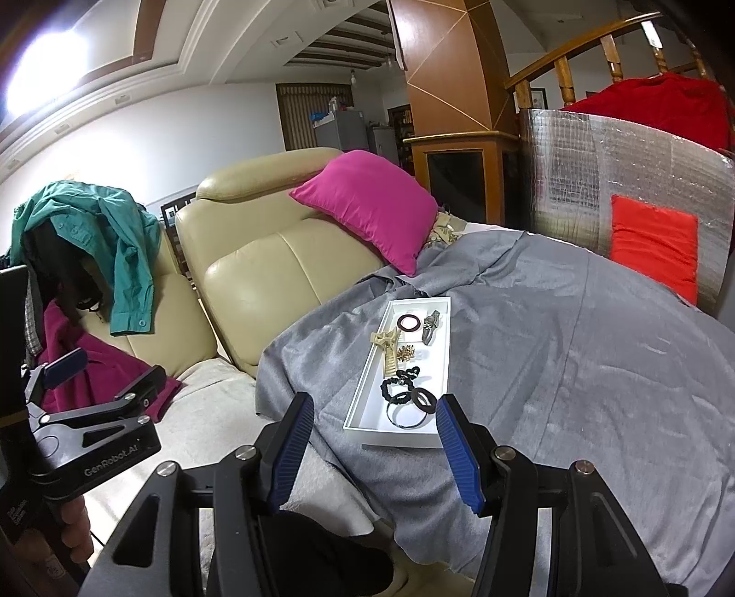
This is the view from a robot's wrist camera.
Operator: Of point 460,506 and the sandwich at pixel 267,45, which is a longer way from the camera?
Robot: sandwich not found
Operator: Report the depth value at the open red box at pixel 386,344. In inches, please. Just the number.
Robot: not in view
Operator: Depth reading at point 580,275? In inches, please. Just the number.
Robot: 24.3
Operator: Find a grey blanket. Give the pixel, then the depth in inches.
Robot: 575,368, 15.6 inches
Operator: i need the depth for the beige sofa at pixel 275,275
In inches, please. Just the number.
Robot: 26.1
